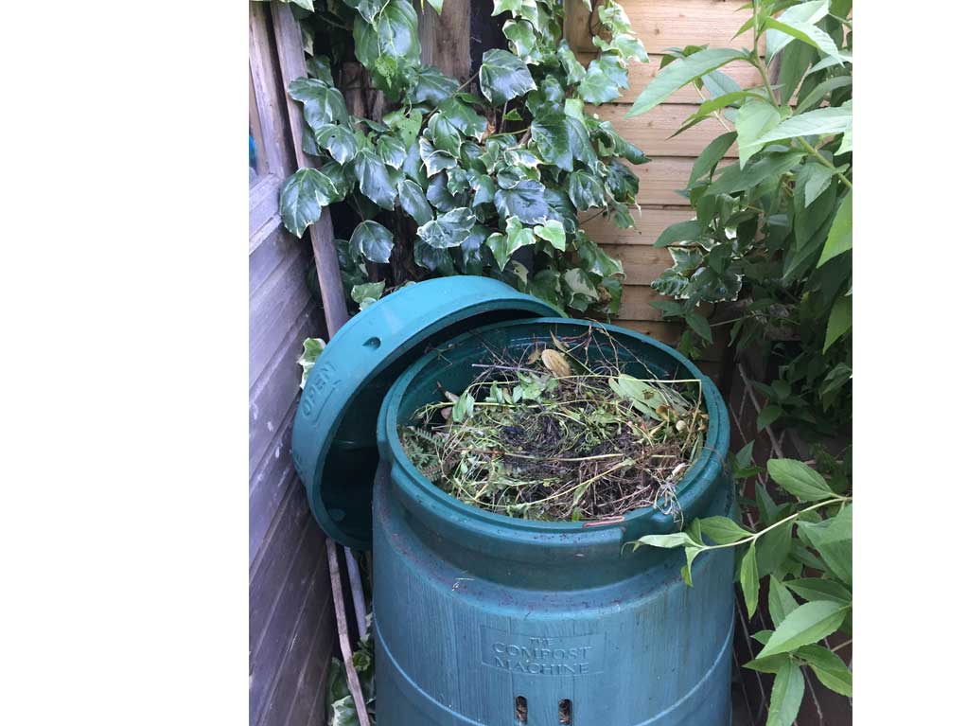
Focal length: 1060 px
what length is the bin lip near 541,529 0.50 m.
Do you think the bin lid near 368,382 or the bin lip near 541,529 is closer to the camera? The bin lip.
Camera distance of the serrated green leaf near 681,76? 1.22 m.
